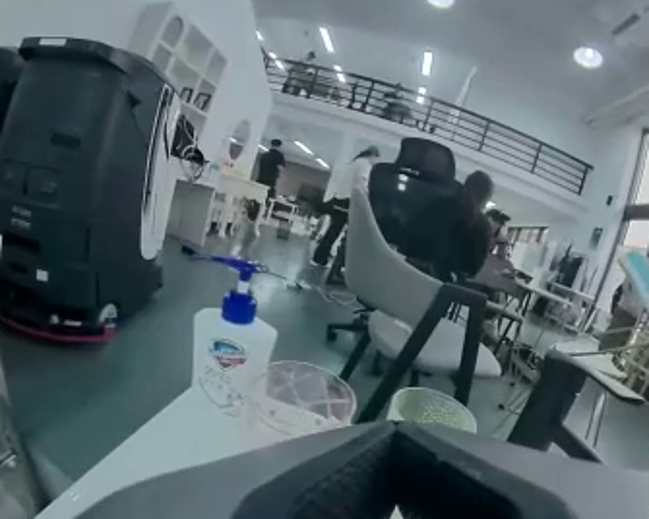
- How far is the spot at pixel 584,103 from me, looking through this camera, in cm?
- The camera is 419.2 centimeters from the spot at pixel 584,103.
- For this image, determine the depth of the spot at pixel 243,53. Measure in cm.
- 307.3 centimeters or so.
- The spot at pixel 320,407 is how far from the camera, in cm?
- The spot at pixel 320,407 sits about 25.9 centimeters away.
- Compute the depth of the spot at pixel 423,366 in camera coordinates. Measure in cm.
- 63.5 centimeters, roughly.
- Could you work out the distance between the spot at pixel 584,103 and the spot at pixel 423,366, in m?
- Roughly 7.058 meters in a straight line.
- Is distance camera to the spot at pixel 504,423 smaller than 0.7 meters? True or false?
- false
